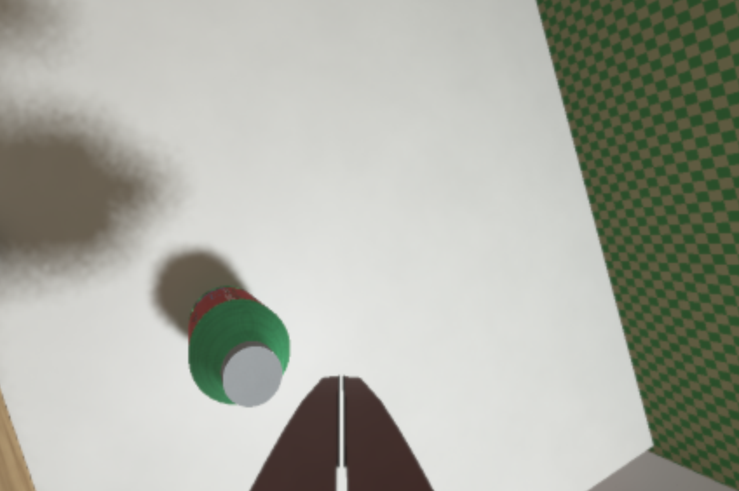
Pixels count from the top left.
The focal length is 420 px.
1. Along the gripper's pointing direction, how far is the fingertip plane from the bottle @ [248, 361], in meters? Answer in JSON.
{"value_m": 0.077}
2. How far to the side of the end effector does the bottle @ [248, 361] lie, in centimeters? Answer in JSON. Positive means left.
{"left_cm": 4.7}
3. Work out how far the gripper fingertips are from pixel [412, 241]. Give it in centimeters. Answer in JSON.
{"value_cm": 32.3}
